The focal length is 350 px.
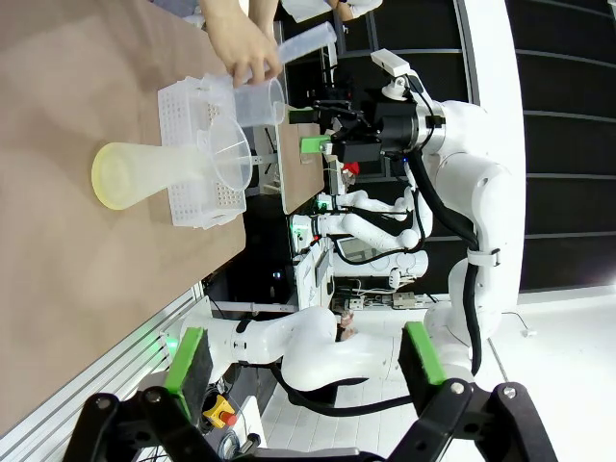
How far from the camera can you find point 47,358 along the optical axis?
0.335 metres

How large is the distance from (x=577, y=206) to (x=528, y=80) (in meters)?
1.999

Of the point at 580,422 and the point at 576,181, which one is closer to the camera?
the point at 580,422

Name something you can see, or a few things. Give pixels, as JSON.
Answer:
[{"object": "clear measuring cylinder", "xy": [308, 39]}]

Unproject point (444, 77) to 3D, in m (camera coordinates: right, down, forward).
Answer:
(1.976, -2.291, 4.383)

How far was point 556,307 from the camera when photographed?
13.410ft

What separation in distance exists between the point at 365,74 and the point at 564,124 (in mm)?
3070

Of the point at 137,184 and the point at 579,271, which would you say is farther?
the point at 579,271

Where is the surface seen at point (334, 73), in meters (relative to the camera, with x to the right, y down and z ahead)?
(0.343, -2.007, 3.959)

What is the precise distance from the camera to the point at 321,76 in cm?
437.2

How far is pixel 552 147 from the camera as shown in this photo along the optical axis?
4.003 m

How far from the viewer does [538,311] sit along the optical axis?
162.74 inches

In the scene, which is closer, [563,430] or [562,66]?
[563,430]

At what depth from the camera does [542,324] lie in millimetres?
3805

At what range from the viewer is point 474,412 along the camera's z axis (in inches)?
3.60

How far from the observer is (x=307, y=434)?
2.808m

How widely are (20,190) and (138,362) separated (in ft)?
1.668

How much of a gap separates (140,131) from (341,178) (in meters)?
3.602
